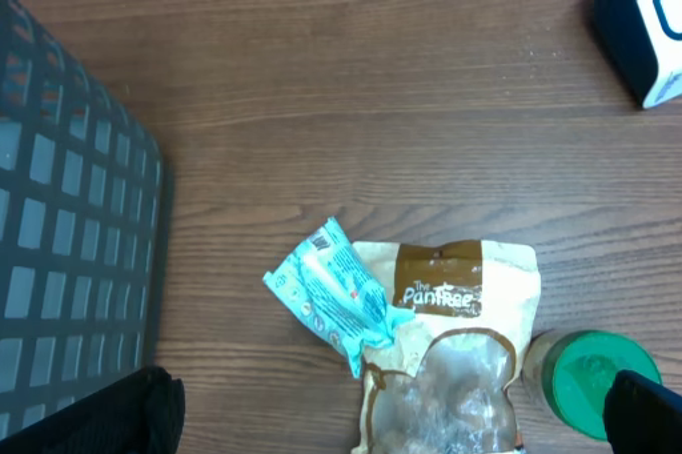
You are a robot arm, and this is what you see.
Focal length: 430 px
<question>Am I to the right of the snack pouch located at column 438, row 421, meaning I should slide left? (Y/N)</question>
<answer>N</answer>
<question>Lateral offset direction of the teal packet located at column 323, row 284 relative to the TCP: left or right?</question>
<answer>left</answer>
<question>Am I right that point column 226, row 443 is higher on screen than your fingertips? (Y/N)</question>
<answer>N</answer>
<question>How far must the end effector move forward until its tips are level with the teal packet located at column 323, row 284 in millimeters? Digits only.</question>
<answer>215</answer>
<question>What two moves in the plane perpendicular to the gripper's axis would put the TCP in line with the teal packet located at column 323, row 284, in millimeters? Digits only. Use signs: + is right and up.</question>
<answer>[-45, -106]</answer>
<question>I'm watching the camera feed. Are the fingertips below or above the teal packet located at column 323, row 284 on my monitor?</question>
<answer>below</answer>
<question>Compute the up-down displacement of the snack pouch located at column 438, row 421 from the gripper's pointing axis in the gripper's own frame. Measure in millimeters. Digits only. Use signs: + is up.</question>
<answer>-183</answer>
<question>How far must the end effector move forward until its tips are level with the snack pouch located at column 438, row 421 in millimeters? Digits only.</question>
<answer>152</answer>
